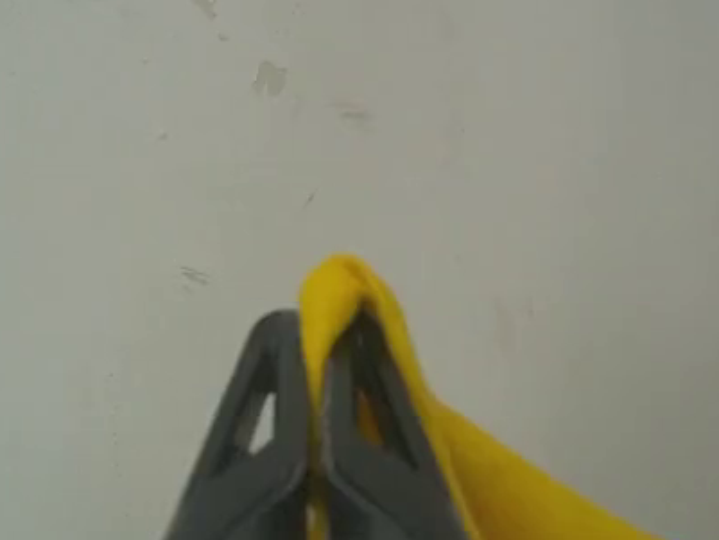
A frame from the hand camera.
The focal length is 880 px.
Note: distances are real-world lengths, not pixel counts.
> What's the as-the-crow-flies distance from the point at (x=610, y=409) to the point at (x=260, y=43)?
11.0 inches
> Measure the point at (x=538, y=128) to the point at (x=601, y=122), straight line.
1.4 inches
> Give me the range from the camera to the point at (x=60, y=313).
15.9 inches
> Judge whether the point at (x=260, y=43) lies more than 8.6 inches away from the camera.
yes
> what is distance between the point at (x=232, y=131) and the point at (x=60, y=228)
3.4 inches
